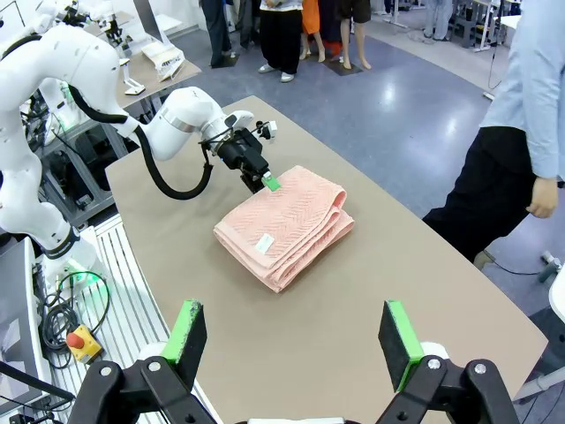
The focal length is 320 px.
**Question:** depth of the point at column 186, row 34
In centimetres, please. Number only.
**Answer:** 487.8

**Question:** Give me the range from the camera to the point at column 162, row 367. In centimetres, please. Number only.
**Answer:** 8.8

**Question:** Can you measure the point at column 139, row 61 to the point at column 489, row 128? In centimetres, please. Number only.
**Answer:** 231.4

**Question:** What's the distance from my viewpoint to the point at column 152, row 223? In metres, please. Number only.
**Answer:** 0.771

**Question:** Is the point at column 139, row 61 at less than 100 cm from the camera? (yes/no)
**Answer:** no

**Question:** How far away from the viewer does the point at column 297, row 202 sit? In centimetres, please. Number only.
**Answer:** 67.9

